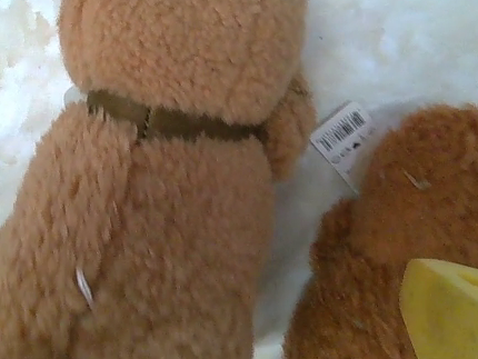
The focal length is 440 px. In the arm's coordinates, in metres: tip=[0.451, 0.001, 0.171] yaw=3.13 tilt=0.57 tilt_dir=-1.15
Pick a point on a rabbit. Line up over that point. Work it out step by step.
Rabbit: pixel (163, 135)
Going straight down, the gripper lands at: (235, 224)
Offset right in the image ≈ -0.025 m
Offset up in the image ≈ 0.033 m
Image right, in the arm's axes = (cos(yaw), sin(yaw)) = (cos(3.13), sin(3.13)) = (-1.000, 0.012)
Image up, in the arm's axes = (-sin(yaw), cos(yaw)) = (-0.012, -1.000)
Move = offset right × image right + offset up × image up = -0.025 × (-1.000, 0.012) + 0.033 × (-0.012, -1.000) = (0.025, -0.033) m
New position = tip + move = (0.451, 0.001) + (0.025, -0.033) = (0.476, -0.032) m
Length of the move = √(0.025² + (-0.033)²) = 0.041 m
Lined up before the move (within 0.02 m)? 0.041 ≥ 0.02, so no
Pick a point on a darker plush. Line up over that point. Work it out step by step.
Darker plush: pixel (429, 225)
Going straight down, the gripper lands at: (235, 224)
Offset right in the image ≈ 0.069 m
Offset up in the image ≈ -0.001 m
Image right, in the arm's axes = (cos(yaw), sin(yaw)) = (cos(3.13), sin(3.13)) = (-1.000, 0.012)
Image up, in the arm's axes = (-sin(yaw), cos(yaw)) = (-0.012, -1.000)
Move = offset right × image right + offset up × image up = 0.069 × (-1.000, 0.012) + (-0.001) × (-0.012, -1.000) = (-0.069, 0.002) m
New position = tip + move = (0.451, 0.001) + (-0.069, 0.002) = (0.382, 0.003) m
Length of the move = √((-0.069)² + 0.002²) = 0.069 m
Lined up before the move (within 0.02 m)? 0.069 ≥ 0.02, so no
